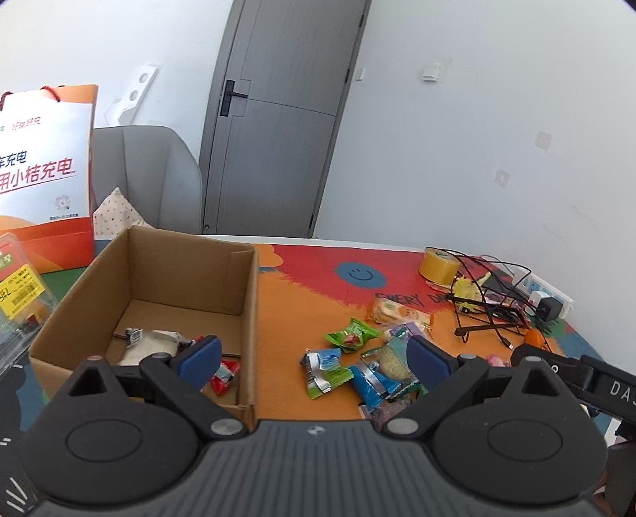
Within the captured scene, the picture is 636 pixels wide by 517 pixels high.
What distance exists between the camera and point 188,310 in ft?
1.093

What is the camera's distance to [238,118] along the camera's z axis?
1681mm

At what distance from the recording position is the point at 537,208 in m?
0.705

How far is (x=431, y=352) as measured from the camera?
118 mm

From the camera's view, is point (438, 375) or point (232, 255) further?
point (232, 255)

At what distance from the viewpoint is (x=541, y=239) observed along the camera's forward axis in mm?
696

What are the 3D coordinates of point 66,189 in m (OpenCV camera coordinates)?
(-0.338, -0.096, 0.290)

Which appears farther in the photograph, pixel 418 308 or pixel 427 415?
pixel 418 308

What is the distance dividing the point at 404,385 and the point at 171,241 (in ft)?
0.963

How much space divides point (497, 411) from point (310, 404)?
0.242m

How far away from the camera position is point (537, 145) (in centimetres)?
68.3

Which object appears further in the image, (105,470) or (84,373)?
(84,373)

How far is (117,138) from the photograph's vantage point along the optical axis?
711 millimetres

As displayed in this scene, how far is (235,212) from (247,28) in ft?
4.084

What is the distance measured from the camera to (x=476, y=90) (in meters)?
0.881

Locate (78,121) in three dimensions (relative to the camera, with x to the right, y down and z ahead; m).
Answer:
(-0.304, -0.178, 0.260)

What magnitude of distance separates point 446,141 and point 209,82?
137.4 centimetres
